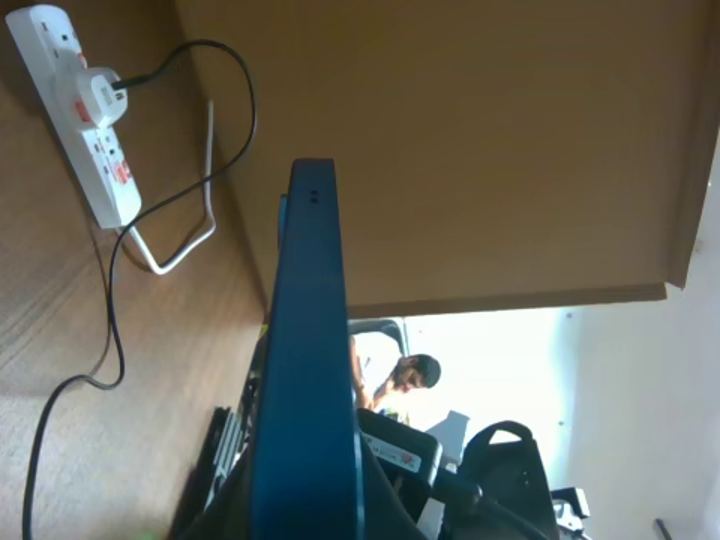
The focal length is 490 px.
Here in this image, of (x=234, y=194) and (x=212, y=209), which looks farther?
(x=234, y=194)

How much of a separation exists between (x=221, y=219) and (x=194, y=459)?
38.9 centimetres

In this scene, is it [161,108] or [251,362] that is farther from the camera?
[251,362]

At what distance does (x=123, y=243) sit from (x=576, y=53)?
2.265 ft

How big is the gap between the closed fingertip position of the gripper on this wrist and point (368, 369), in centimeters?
274.6

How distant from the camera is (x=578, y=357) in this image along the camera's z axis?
3247 millimetres

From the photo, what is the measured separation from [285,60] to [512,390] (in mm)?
3103

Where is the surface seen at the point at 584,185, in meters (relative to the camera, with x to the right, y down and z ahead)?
(0.379, -0.144, 0.860)

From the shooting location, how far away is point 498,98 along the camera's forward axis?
78.3 cm

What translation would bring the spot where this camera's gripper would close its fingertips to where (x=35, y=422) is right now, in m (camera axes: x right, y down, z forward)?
(-0.249, 0.087, 0.269)

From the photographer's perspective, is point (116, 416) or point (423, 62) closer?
point (116, 416)

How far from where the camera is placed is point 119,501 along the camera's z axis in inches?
17.99

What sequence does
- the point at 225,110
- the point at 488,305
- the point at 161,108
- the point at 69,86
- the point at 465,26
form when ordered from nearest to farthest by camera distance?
the point at 69,86, the point at 161,108, the point at 465,26, the point at 225,110, the point at 488,305

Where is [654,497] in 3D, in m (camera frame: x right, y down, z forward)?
(2.197, 1.704, 3.805)

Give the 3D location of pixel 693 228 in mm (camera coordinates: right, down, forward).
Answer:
(576, -72, 888)

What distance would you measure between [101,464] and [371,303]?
0.64 m

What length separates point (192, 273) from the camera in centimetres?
68.1

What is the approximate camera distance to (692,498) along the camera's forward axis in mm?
3791

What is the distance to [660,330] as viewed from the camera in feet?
10.20

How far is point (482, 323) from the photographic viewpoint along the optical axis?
10.346 ft

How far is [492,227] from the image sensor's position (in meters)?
0.91

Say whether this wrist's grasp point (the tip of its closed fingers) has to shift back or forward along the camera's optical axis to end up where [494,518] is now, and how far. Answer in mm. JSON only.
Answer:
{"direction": "forward", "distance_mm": 173}

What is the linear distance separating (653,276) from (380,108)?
1.995 ft

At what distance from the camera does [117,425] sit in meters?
0.47

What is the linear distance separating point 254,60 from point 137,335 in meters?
0.48

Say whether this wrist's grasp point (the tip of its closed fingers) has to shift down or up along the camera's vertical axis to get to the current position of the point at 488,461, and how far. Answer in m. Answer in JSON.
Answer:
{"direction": "down", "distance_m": 0.079}

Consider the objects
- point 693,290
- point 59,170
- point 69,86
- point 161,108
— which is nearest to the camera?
point 69,86
